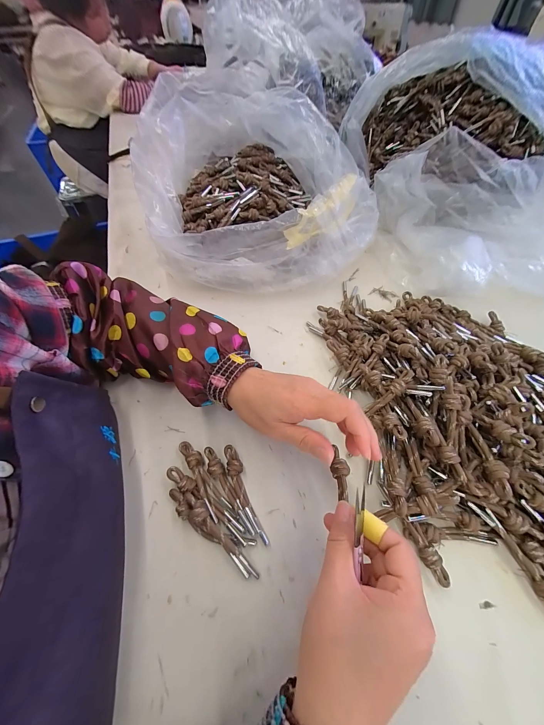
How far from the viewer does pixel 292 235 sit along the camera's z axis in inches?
14.37

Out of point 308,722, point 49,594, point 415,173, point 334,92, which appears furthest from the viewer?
point 334,92

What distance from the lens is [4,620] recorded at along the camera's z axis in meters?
0.126

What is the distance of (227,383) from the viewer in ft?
0.790

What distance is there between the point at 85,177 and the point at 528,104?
1.711 meters

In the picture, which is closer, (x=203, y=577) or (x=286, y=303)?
(x=203, y=577)

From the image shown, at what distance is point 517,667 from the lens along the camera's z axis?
0.191 metres

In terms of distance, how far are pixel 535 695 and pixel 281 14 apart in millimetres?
1004

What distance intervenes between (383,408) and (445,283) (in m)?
0.212

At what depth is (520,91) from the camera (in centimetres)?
27.6

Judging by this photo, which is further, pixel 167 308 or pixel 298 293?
pixel 298 293

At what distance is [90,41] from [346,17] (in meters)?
1.140

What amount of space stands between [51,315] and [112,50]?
2033 mm

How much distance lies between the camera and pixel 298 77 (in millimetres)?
492

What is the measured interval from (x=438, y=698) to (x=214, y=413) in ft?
0.940

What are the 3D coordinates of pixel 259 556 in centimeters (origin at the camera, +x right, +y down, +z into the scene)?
(-1.1, 17.0, 22.8)

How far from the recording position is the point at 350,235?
0.367 m

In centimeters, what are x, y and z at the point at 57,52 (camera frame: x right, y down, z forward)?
(-86.7, -125.0, 104.7)

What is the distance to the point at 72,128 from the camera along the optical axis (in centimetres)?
117.3

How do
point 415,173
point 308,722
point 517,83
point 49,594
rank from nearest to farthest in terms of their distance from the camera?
point 308,722 → point 49,594 → point 517,83 → point 415,173

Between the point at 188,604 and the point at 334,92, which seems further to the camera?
the point at 334,92

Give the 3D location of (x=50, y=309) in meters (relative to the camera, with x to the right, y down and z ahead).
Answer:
(-0.207, -0.050, 0.242)

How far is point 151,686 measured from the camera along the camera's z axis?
0.183 m
